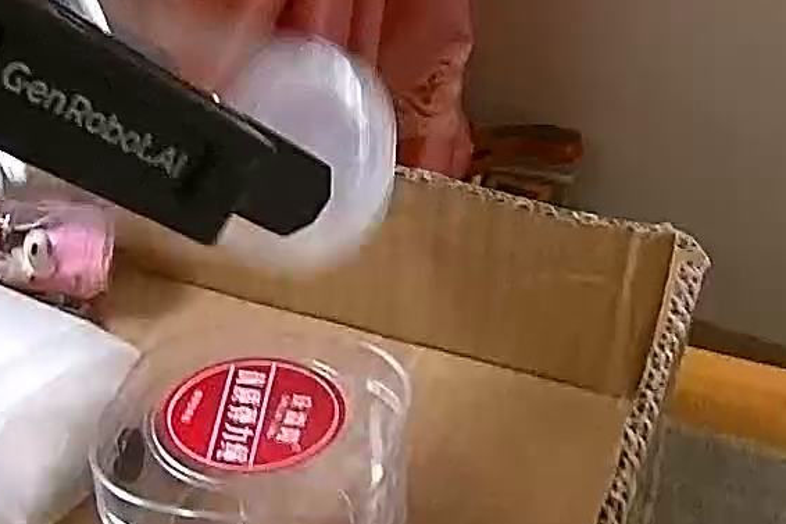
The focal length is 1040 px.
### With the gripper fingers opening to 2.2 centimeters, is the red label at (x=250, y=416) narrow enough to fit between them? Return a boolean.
false

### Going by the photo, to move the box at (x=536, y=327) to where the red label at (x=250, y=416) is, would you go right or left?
left

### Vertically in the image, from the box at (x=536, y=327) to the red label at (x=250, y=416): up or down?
down

